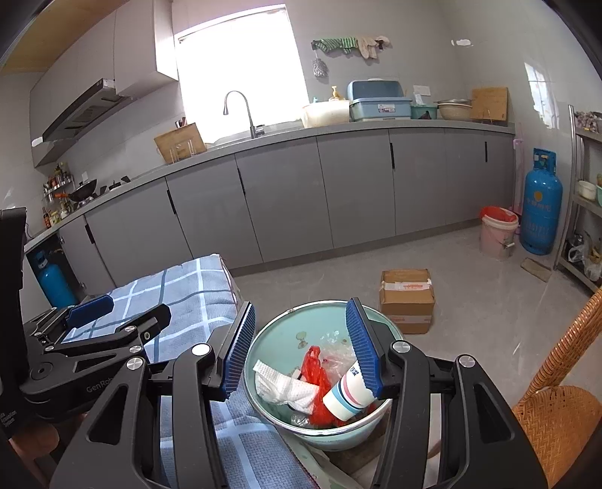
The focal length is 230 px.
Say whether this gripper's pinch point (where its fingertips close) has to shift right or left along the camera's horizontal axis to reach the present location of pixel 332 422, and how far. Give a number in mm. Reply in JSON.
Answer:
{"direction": "right", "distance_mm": 51}

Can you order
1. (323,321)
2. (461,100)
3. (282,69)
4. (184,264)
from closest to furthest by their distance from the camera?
(323,321) → (184,264) → (461,100) → (282,69)

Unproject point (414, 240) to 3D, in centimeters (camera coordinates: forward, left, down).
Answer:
(140.2, -77.3, -4.5)

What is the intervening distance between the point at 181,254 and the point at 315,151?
3.242ft

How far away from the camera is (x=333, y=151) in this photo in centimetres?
112.2

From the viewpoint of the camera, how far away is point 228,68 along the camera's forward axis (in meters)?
1.306

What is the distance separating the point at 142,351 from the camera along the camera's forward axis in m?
0.086

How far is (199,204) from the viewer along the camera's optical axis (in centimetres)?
119.4

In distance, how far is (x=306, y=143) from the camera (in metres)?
1.096

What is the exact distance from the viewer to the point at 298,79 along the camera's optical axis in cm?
139.1

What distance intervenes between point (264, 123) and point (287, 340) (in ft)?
5.205

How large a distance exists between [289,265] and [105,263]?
1397mm

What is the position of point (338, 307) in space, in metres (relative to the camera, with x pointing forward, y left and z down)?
(0.363, -0.065, 0.098)

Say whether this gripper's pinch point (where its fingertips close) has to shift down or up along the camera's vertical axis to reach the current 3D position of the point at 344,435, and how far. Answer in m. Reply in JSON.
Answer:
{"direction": "down", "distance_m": 0.182}

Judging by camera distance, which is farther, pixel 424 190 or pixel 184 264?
pixel 424 190

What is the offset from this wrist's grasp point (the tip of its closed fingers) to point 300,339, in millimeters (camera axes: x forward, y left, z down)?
(253, -3, 124)

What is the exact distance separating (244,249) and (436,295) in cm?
106.8

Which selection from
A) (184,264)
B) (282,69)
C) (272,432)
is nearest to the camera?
(272,432)

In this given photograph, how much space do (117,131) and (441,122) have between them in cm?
246.8

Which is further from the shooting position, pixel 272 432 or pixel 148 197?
pixel 148 197

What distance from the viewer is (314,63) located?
1.316 meters

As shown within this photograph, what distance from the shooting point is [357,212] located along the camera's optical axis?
1283 mm

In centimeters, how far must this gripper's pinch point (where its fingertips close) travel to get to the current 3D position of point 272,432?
17.8

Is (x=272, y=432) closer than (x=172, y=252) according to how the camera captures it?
Yes

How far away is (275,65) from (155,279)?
1649mm

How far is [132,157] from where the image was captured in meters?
1.498

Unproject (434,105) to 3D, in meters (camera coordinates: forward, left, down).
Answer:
(1.185, -0.948, -0.982)
